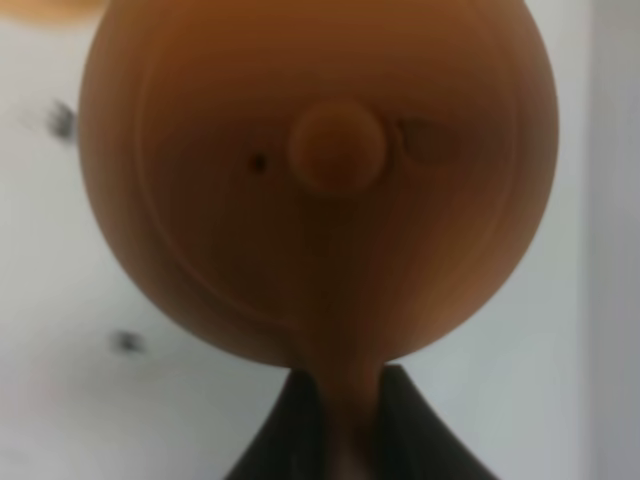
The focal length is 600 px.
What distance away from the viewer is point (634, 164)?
42.7 centimetres

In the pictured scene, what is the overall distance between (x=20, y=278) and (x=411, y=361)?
0.22 m

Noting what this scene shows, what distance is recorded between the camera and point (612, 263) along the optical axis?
0.45 metres

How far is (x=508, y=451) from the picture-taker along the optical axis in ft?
1.43

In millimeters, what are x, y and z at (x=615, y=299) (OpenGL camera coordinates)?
(224, -42, -457)

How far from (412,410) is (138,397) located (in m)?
0.17

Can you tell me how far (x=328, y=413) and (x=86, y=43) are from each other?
15.8 cm

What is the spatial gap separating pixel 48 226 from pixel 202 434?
11.5 centimetres

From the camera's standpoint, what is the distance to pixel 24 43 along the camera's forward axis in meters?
0.19

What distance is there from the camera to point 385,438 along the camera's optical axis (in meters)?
0.10

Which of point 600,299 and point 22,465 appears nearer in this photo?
point 22,465

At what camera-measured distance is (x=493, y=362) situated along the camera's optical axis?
406 millimetres

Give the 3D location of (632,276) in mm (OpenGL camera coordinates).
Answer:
(230, -24, -444)

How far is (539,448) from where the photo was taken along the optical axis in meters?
0.47

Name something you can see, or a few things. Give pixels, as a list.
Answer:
- brown teapot (320,180)

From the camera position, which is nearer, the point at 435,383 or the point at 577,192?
the point at 435,383

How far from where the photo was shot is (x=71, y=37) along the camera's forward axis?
198 millimetres
